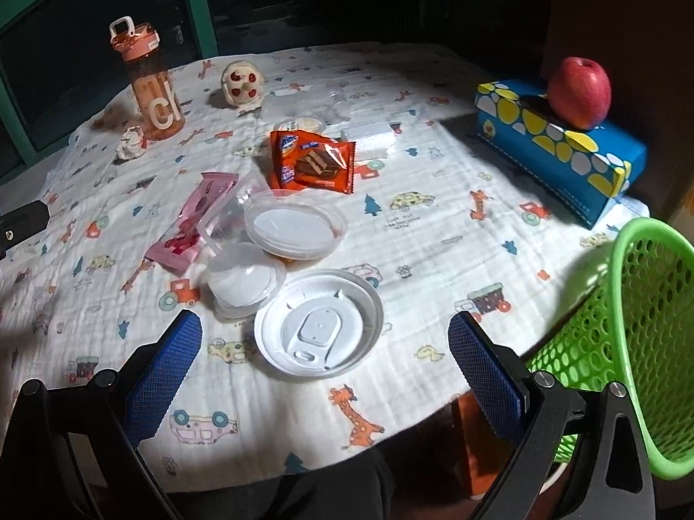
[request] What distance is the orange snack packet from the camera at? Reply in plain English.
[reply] Relative to the camera, the orange snack packet sits at a depth of 34.0 cm.
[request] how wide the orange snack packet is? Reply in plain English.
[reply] Edge to edge, the orange snack packet spans 6.5 cm.
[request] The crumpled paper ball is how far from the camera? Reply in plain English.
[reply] The crumpled paper ball lies at roughly 41.9 cm from the camera.
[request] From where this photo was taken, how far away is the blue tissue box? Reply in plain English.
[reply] The blue tissue box has a depth from the camera of 25.2 cm.
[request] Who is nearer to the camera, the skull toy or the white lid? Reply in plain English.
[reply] Between the skull toy and the white lid, the one closer to the camera is the white lid.
